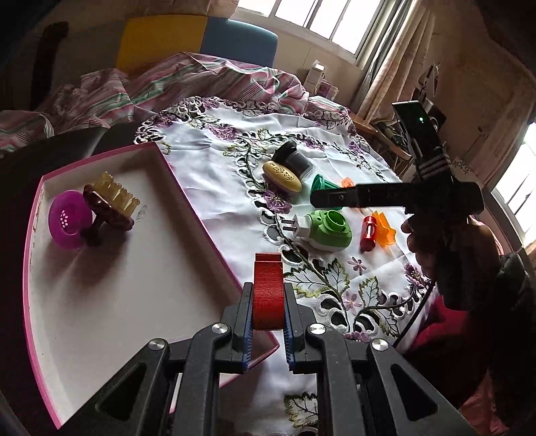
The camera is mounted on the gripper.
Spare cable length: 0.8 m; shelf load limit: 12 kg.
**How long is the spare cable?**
0.8 m

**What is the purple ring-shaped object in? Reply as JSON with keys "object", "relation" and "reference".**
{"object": "purple ring-shaped object", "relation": "in", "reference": "pink-rimmed tray"}

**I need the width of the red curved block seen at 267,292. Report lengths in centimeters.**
Approximately 1.6 centimeters.

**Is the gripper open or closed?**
The gripper is closed on a red block.

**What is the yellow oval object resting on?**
A white floral-patterned cloth

